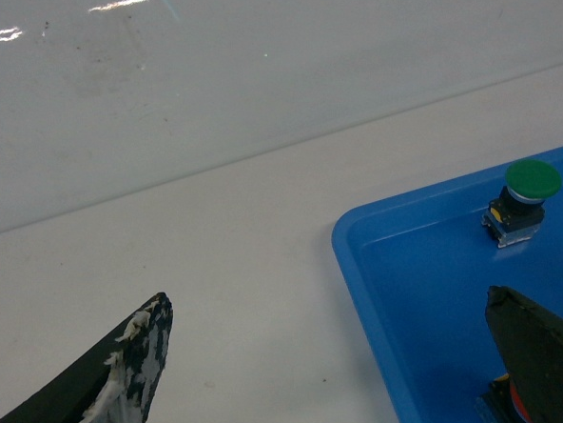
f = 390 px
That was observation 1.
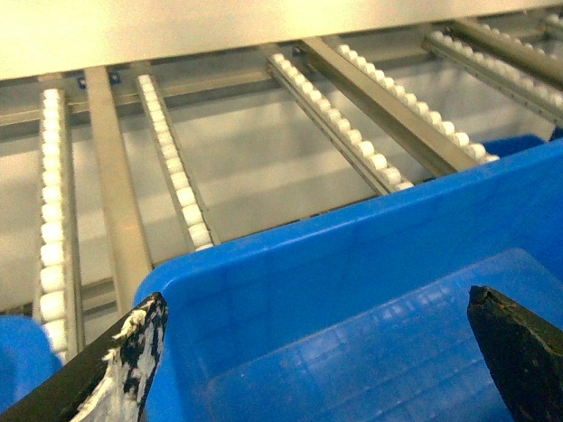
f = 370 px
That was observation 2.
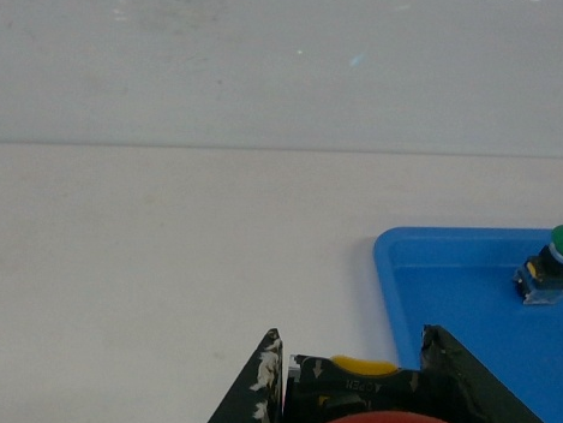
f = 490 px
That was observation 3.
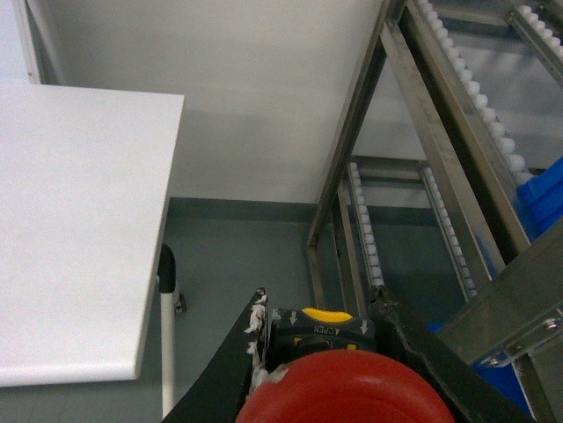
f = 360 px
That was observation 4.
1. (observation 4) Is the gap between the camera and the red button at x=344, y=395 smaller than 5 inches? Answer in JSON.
{"answer": true}
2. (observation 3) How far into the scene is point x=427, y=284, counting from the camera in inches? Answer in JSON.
{"answer_in": 16.9}
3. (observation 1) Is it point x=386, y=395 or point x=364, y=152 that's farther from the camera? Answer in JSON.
{"answer": "point x=364, y=152"}
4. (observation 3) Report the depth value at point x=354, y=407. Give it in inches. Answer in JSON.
{"answer_in": 3.1}
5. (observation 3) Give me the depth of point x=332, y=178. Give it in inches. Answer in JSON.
{"answer_in": 20.8}
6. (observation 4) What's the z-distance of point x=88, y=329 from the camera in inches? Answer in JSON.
{"answer_in": 13.7}
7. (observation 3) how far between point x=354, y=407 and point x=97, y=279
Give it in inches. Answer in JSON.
{"answer_in": 14.7}
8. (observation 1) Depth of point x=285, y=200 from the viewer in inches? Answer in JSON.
{"answer_in": 16.4}
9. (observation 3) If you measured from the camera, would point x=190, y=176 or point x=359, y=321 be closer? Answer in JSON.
{"answer": "point x=359, y=321"}
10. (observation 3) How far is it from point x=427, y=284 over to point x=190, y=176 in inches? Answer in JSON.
{"answer_in": 10.2}
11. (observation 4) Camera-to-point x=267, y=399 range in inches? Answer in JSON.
{"answer_in": 2.4}
